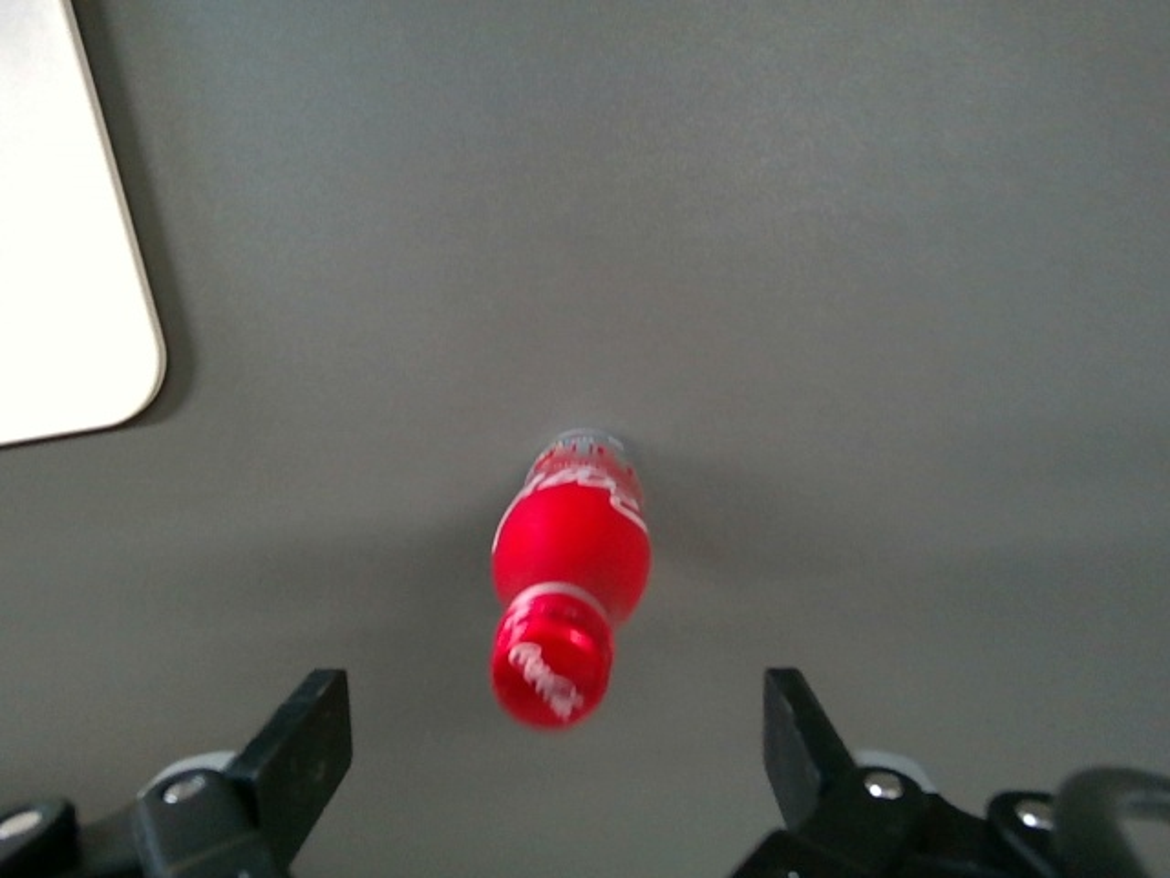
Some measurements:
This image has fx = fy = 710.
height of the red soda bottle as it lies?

As it sits, the red soda bottle is 17.0 cm tall.

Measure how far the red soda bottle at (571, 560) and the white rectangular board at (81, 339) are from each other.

A straight line from the red soda bottle at (571, 560) to the white rectangular board at (81, 339) would be 26.4 cm long.

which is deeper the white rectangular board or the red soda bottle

Given the white rectangular board and the red soda bottle, the farther one from the lens is the white rectangular board.

